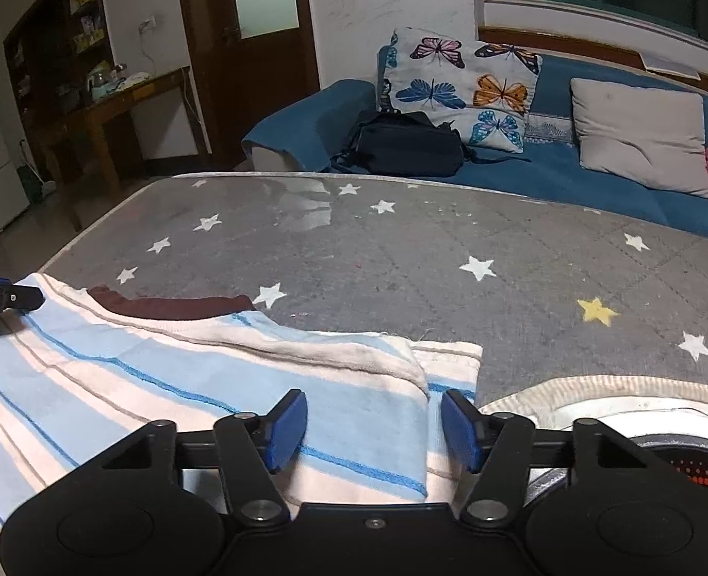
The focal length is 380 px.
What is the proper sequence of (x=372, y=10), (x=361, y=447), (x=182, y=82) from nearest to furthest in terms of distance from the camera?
(x=361, y=447) < (x=372, y=10) < (x=182, y=82)

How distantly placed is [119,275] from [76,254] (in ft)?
0.40

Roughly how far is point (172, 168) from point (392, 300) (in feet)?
9.30

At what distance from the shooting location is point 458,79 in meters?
1.27

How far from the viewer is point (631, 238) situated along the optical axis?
0.26 m

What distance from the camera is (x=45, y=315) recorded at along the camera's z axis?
23.1 centimetres

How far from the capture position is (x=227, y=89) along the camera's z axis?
217.7 centimetres

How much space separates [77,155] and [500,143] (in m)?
3.95

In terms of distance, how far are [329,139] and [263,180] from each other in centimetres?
85.1

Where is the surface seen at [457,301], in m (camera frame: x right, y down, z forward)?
(0.062, 0.008, 0.227)

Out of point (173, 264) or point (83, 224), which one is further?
point (83, 224)

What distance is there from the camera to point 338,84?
4.811 ft

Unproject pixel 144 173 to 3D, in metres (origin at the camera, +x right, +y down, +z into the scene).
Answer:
(-1.680, -0.919, 2.659)

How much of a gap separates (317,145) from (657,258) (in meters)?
1.05

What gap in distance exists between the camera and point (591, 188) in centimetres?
101.0

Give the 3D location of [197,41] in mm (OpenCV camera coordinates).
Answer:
(-966, -1496, 1846)

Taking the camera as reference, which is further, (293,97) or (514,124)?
(293,97)

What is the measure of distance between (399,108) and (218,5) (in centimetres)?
157.5

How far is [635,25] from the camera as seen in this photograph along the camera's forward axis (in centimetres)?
130.5

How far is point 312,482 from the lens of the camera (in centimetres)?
13.0

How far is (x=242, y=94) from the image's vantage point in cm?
221.6

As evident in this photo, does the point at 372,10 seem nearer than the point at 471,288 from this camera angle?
No

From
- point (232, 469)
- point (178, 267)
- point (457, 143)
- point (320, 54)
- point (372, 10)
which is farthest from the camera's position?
point (320, 54)
